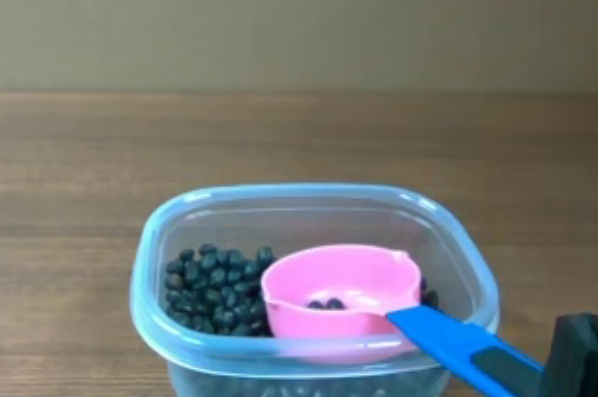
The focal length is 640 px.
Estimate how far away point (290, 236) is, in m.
0.350
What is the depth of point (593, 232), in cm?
44.7
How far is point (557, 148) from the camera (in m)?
0.559
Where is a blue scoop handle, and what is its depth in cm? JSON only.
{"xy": [500, 372], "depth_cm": 21.2}
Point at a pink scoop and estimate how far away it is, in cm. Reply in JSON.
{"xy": [368, 276], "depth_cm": 32.4}
